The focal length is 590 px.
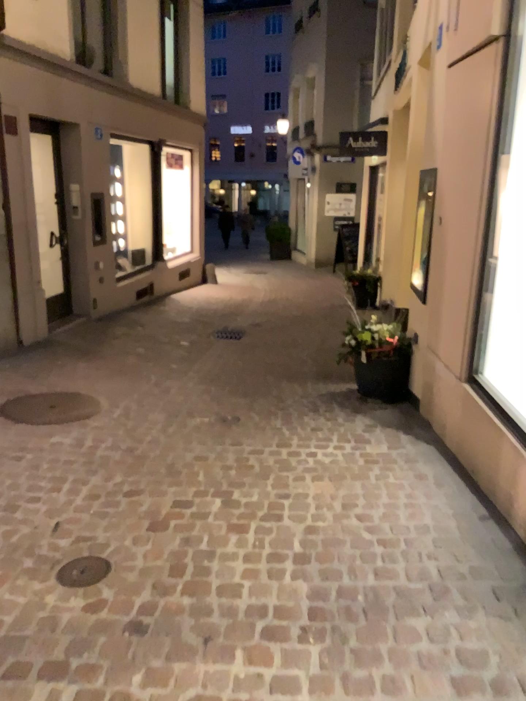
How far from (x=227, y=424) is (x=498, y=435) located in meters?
1.79

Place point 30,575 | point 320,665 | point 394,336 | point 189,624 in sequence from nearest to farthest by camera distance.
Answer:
point 320,665 < point 189,624 < point 30,575 < point 394,336

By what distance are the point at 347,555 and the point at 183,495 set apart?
92 centimetres

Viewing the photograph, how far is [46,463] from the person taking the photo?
10.6 ft

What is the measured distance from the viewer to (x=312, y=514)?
2.65 metres

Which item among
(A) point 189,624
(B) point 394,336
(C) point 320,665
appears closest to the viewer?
(C) point 320,665

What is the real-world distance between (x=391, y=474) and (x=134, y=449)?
4.86 feet

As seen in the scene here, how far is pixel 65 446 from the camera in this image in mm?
3477

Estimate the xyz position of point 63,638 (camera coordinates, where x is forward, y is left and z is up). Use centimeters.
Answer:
(190, 64, -96)

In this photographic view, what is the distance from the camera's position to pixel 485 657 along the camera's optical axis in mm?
1765

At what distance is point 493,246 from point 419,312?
1.36 metres

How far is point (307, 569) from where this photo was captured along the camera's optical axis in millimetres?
2232

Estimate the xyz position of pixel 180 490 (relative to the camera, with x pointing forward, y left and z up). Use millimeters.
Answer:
(2930, 404, -736)

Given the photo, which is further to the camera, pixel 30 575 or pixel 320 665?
pixel 30 575

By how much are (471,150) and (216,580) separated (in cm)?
262

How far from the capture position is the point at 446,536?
2410 mm

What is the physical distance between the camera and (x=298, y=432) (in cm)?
371

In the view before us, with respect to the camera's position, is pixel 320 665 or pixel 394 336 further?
pixel 394 336

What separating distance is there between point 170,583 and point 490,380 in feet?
6.65

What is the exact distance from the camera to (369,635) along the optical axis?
187 cm

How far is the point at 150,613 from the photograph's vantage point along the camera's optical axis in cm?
202

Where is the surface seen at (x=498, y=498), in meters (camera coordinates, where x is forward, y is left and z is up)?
(2.61, -1.05, -0.69)

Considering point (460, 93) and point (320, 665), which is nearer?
point (320, 665)
